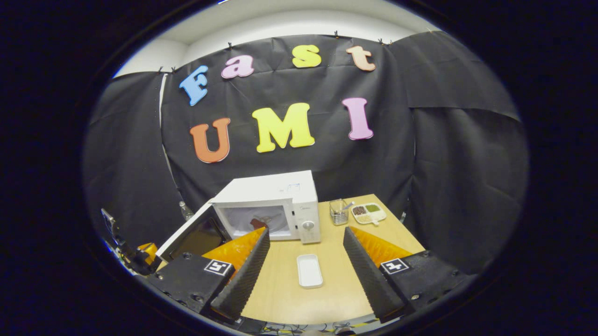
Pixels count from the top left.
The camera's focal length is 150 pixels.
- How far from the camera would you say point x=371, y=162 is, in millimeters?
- 920 millimeters
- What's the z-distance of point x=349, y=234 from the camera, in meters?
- 0.125 meters
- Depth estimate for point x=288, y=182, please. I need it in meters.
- 0.624 meters
